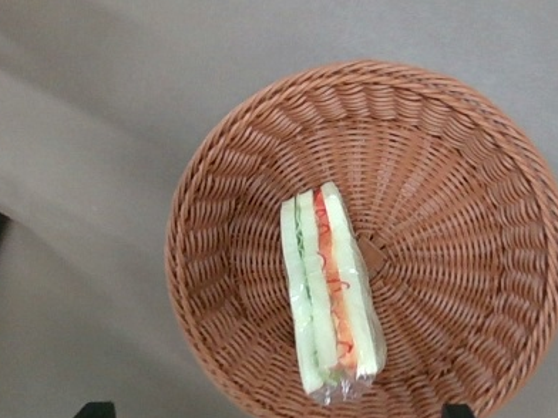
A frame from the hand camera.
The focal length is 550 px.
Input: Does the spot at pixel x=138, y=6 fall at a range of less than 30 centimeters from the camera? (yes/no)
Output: No.
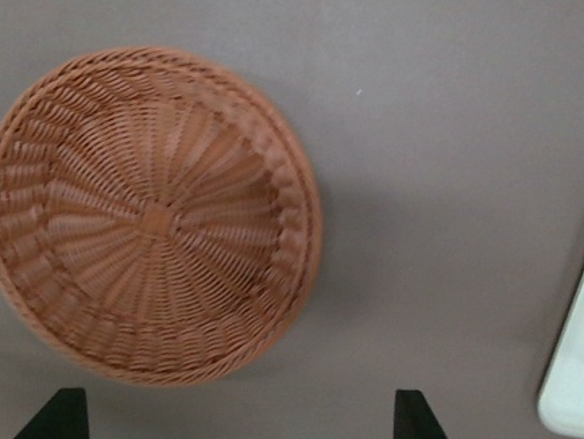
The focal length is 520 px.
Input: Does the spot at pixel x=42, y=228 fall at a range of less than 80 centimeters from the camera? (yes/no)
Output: Yes.
